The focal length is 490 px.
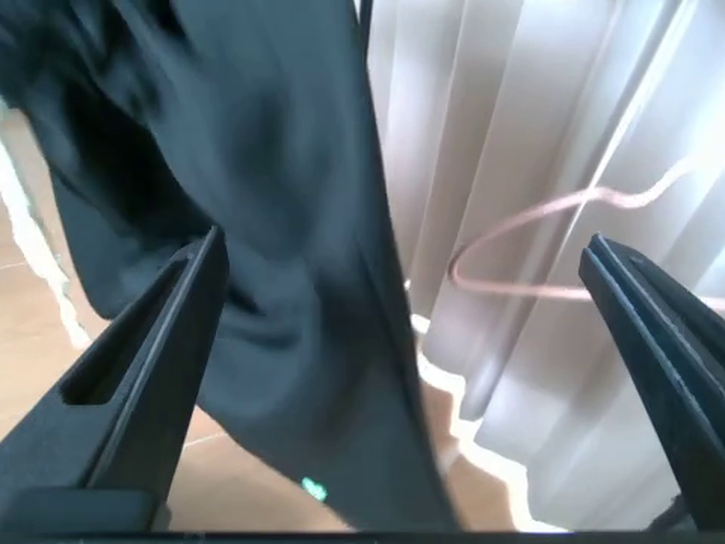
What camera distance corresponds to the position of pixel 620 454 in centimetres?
87.7

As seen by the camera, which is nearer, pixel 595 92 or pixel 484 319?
pixel 595 92

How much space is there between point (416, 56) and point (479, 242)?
0.403 m

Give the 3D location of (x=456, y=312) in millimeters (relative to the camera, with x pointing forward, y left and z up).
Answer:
(1197, -233, -99)

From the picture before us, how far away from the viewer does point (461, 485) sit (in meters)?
1.165

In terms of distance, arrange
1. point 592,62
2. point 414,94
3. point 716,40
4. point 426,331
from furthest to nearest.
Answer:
point 426,331, point 414,94, point 592,62, point 716,40

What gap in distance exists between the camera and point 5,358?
51.38 inches

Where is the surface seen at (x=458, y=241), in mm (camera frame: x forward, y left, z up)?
(1090, -216, 69)

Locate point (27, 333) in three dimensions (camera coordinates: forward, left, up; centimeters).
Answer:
(136.7, 93.6, -17.2)

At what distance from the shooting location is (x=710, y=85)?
0.548 meters

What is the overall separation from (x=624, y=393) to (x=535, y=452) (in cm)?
36.8

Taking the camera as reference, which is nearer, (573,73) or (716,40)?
(716,40)

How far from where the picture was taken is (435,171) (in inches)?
42.28

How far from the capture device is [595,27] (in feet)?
2.107

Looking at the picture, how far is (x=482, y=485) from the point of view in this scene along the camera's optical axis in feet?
3.821

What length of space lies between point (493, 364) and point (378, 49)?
0.763 meters

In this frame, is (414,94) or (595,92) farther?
(414,94)

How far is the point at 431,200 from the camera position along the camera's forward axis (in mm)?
1131

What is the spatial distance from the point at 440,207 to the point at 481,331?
0.303 meters

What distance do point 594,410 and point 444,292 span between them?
0.445 m

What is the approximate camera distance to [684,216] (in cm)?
62.3

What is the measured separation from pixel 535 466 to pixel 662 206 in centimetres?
72.8

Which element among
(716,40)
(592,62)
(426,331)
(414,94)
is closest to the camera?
(716,40)
